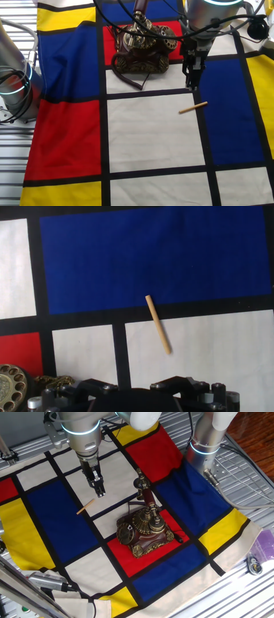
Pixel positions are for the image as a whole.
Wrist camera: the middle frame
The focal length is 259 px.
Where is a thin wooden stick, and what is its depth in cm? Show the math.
Location: (157, 323)
Edges: (147, 296), (169, 353)
Apparent size = sqrt((169 - 147)**2 + (353 - 296)**2) = 61 px
Actual size ~ 10.0 cm
Depth = focal length * actual size / apparent size = 259 * 10.0 / 61 = 42.5 cm
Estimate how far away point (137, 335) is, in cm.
42.2
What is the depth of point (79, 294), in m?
0.421
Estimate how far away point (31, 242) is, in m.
0.419
